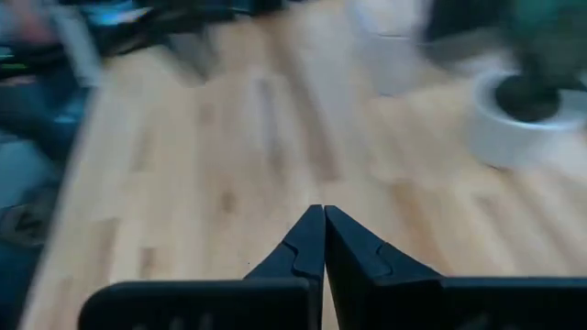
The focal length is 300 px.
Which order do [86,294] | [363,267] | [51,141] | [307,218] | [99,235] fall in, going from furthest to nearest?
[51,141]
[99,235]
[86,294]
[307,218]
[363,267]

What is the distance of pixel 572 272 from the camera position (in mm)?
286

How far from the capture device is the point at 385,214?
346 mm

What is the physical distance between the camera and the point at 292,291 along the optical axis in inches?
1.37

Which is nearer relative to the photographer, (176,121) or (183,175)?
(183,175)

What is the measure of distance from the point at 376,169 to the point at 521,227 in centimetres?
16.5

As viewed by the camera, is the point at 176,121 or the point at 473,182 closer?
the point at 473,182

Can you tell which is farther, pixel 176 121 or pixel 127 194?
pixel 176 121

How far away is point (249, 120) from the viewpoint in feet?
1.50

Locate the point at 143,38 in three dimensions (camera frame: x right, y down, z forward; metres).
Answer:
(-0.324, -0.267, 0.624)

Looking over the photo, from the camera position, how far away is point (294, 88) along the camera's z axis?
18.92 inches

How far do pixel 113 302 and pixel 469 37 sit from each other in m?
0.58

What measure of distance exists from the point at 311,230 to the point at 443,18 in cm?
45.9

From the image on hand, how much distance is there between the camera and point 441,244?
31.9 cm

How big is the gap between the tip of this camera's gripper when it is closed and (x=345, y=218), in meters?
0.02

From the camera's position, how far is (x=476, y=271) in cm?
29.9

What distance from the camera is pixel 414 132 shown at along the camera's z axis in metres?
0.40

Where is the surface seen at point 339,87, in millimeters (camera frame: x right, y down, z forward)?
(67, -122, 467)

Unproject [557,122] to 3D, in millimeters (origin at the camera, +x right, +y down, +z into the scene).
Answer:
(269, -44, 304)

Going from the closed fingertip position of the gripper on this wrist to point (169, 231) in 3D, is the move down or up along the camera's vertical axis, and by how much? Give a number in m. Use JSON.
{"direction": "down", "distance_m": 0.065}

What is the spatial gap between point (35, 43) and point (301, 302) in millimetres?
816

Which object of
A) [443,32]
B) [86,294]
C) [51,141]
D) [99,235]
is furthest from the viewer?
[51,141]

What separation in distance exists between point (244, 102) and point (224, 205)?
0.598 ft

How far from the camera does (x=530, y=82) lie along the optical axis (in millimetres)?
303

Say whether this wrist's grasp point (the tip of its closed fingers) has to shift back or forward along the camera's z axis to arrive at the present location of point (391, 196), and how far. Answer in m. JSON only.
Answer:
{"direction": "forward", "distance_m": 0.247}

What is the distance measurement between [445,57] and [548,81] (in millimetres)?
191

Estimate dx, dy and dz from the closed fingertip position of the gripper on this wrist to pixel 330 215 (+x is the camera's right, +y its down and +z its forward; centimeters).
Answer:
(0.0, -0.3, -1.5)
